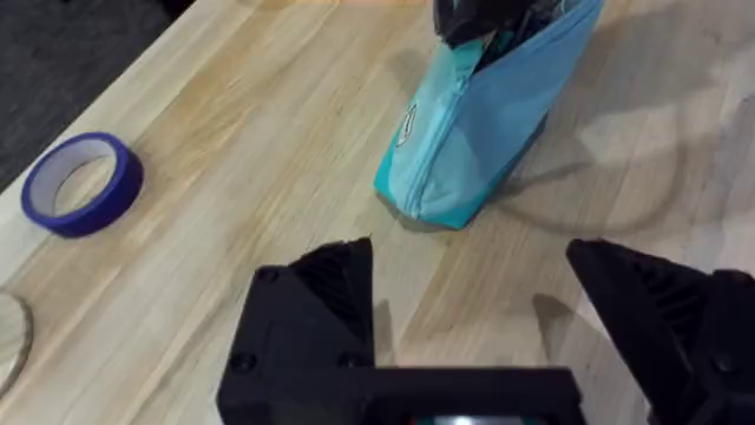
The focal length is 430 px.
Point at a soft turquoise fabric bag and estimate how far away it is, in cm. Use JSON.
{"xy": [476, 112], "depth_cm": 26.1}
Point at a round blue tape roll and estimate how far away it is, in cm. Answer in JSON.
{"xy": [87, 146], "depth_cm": 39.8}
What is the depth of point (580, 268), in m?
0.187
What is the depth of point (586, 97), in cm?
35.4
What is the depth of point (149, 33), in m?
1.997
